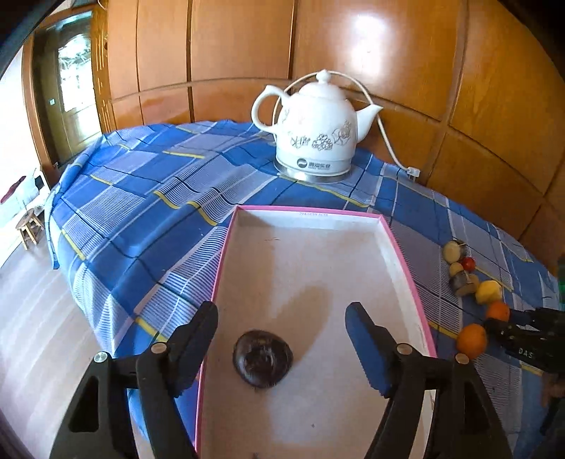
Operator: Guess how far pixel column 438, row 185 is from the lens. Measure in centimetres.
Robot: 42.3
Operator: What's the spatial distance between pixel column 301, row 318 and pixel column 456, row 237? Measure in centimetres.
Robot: 33.5
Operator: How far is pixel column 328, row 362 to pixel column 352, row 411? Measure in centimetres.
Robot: 5.1
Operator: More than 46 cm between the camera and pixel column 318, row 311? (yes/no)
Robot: no
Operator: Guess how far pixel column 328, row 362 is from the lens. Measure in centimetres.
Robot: 16.3
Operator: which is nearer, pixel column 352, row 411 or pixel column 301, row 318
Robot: pixel column 352, row 411
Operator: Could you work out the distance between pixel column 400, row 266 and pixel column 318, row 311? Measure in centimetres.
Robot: 10.3
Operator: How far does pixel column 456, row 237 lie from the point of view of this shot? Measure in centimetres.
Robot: 30.3
